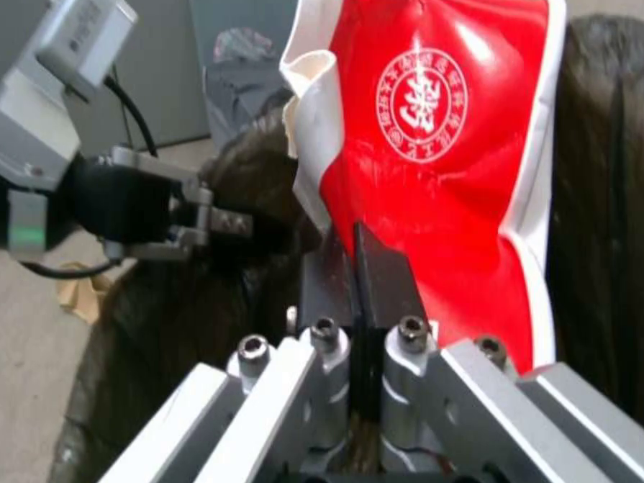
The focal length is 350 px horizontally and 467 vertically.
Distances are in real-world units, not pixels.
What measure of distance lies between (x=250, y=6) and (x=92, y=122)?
830 mm

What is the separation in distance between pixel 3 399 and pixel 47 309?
0.718 feet

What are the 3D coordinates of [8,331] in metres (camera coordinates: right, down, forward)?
(-0.651, 0.140, 0.710)

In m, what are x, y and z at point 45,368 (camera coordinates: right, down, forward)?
(-0.505, 0.173, 0.627)

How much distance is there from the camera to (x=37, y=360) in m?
0.643

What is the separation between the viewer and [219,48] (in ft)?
4.699

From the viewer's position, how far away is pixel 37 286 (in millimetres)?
842

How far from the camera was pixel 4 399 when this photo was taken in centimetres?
57.4

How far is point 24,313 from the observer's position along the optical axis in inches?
29.83

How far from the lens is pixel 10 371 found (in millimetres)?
623

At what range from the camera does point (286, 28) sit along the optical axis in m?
1.623

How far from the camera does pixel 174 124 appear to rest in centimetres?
172.9

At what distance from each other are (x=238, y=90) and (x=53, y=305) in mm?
582

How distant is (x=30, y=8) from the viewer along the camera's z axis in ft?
4.533

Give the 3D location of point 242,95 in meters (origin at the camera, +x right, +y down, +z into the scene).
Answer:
(-0.206, -0.282, 0.898)

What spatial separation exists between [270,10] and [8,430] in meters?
1.497
